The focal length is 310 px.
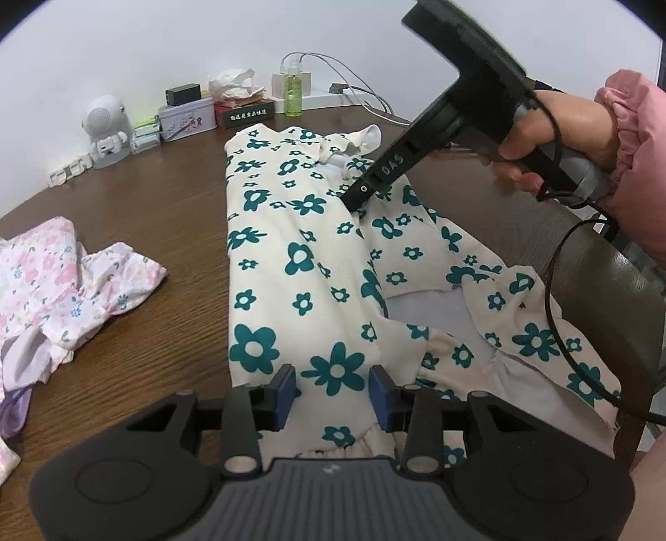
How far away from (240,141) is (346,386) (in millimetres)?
344

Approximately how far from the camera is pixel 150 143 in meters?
0.44

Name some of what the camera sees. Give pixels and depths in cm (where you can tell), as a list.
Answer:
- pink sleeve [642, 160]
- tin box [187, 121]: 44.9 cm
- green bottle [294, 90]: 49.8 cm
- black cable [548, 292]
- crumpled pink floral garment [63, 283]
- brown table [167, 208]: 29.3 cm

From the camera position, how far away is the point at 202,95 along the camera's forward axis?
45.4 cm

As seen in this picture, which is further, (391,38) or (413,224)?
(391,38)

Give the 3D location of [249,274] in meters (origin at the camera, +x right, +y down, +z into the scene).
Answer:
(-0.055, -0.013, 0.197)

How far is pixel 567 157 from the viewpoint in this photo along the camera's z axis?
15.0cm

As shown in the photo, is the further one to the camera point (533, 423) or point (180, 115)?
point (180, 115)

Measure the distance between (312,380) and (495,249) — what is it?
221 millimetres

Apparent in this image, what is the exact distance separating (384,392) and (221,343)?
0.12 m

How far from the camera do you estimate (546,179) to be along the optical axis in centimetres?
16.7

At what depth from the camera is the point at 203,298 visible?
0.21 metres

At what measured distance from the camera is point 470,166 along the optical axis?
1.357 ft

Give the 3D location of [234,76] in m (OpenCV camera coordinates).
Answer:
(-0.184, -0.407, 0.449)

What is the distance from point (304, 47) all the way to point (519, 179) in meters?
0.59

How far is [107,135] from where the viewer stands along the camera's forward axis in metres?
0.38

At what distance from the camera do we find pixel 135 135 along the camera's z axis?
16.53 inches

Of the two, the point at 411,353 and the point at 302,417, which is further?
the point at 411,353
